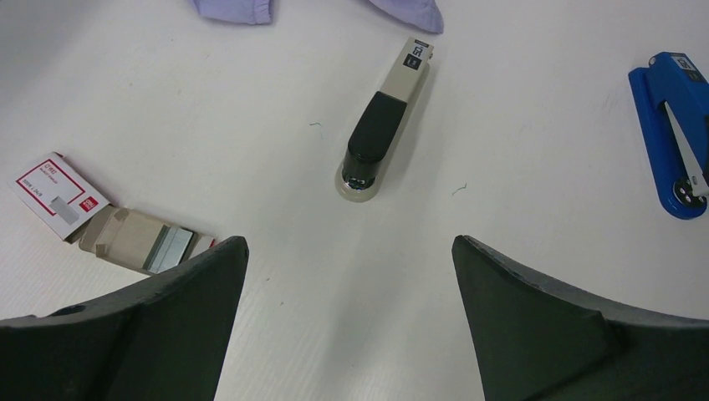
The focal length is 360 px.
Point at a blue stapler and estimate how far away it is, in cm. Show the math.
Pixel: (670, 87)
Endpoints: (661, 52), (701, 214)
Size in pixels = √((701 - 661)² + (214 - 52)²) = 167 px
True size ≈ 14.9 cm
Distance = focal length · true size / size in pixels = 360 · 14.9 / 167 = 32.1 cm
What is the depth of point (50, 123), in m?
0.299
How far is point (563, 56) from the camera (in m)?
0.359
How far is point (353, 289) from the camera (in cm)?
27.1
